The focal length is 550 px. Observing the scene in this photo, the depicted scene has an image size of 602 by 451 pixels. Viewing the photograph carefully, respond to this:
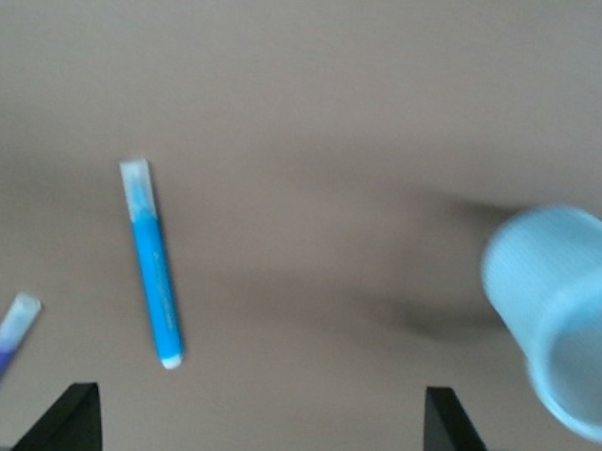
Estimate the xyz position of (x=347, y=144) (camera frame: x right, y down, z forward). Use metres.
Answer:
(0.027, -0.047, 0.315)

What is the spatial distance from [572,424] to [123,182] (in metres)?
0.269

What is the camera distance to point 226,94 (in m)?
0.310

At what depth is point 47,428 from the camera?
0.416 feet

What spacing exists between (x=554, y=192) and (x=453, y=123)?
73 millimetres

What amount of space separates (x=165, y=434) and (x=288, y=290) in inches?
5.45

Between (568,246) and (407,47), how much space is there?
0.133m

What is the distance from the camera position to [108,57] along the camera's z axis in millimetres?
307

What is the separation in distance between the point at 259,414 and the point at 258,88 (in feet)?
0.703

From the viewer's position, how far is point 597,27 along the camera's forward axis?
289 millimetres

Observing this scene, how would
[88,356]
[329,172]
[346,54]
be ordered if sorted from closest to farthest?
[346,54] → [329,172] → [88,356]

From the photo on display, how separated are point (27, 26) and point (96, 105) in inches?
2.24

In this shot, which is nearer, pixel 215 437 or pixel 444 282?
pixel 444 282

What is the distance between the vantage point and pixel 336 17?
0.966 ft

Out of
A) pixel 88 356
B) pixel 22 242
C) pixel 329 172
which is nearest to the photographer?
pixel 329 172

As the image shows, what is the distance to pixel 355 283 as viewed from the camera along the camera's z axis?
34.2cm

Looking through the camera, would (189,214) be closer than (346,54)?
No

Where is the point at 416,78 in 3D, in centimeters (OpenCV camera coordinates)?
(6.4, -8.2, 30.2)

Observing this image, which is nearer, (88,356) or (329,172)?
(329,172)

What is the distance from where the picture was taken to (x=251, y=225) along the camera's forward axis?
0.334 meters

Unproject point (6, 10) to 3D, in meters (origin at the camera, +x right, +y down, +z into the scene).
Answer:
(-0.165, -0.121, 0.302)

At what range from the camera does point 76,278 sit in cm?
35.1

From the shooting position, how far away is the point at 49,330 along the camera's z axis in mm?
363
